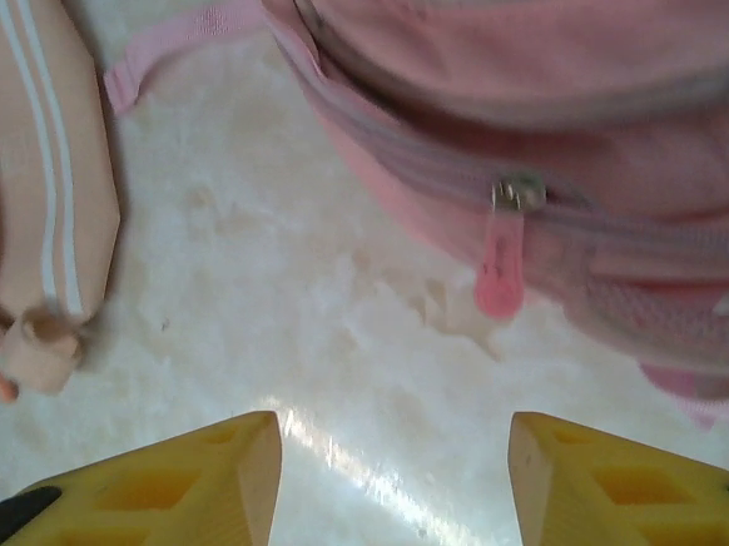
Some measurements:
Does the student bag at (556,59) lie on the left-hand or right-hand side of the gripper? right
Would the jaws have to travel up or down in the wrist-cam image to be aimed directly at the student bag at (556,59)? up
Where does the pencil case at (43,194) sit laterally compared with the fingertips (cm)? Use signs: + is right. -19.1
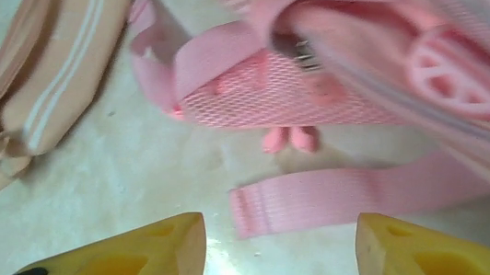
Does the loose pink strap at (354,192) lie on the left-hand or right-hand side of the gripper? right
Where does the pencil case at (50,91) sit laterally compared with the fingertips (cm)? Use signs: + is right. -17.2
